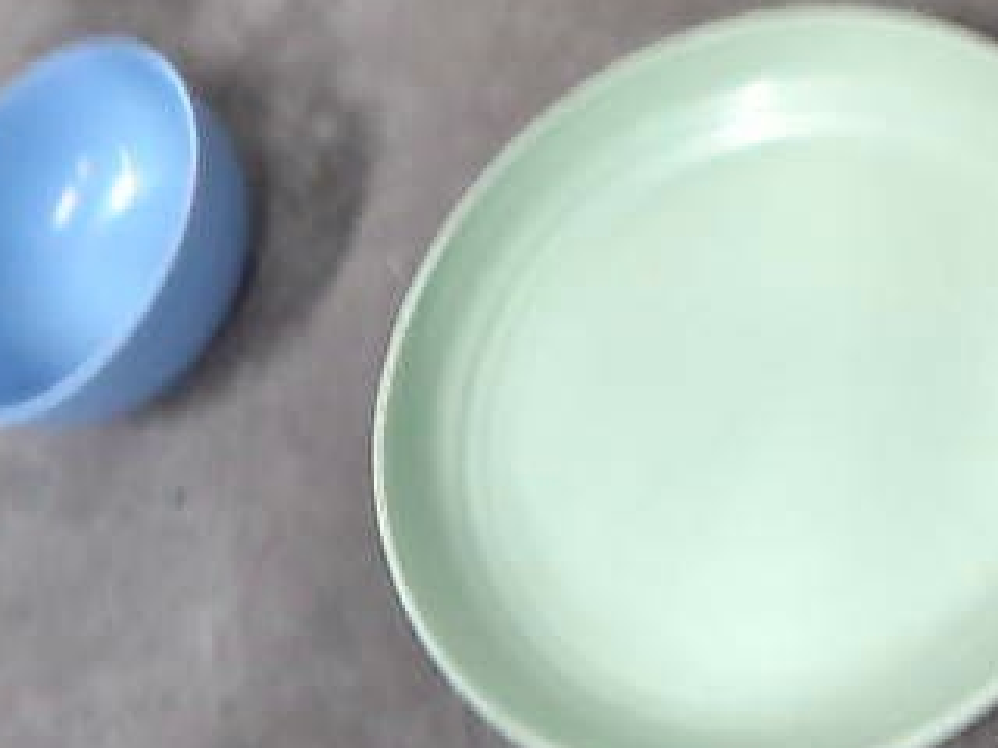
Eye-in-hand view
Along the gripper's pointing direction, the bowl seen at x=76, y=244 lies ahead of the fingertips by 39 cm.
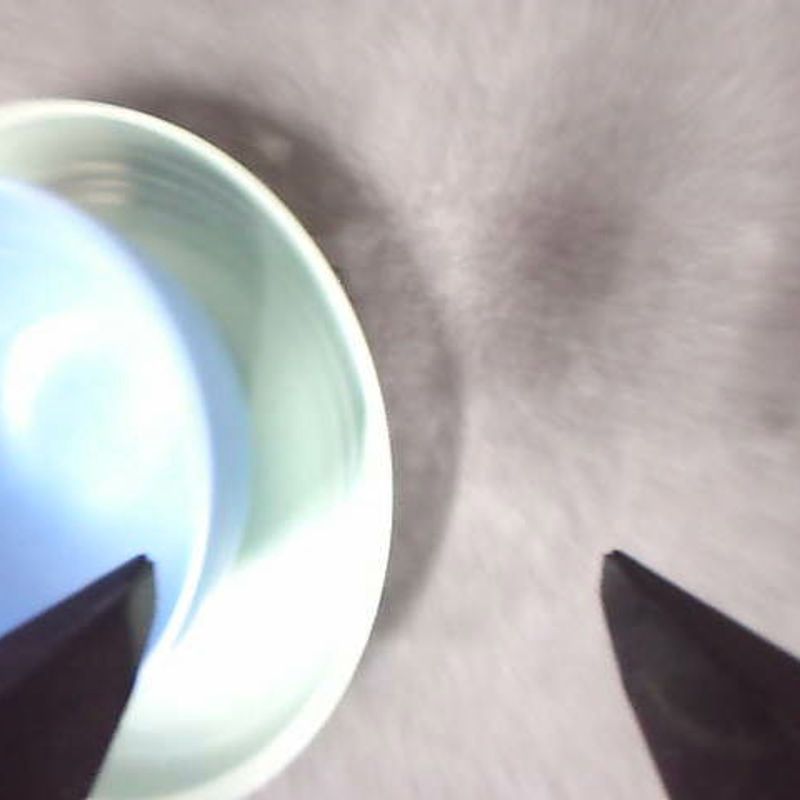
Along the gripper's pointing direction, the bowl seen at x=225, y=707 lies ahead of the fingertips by 6 cm.
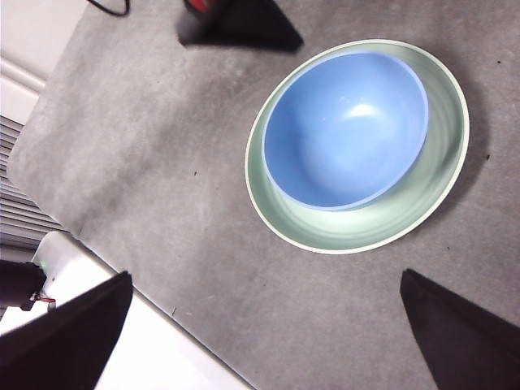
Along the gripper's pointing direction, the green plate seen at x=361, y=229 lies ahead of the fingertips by 18 cm.
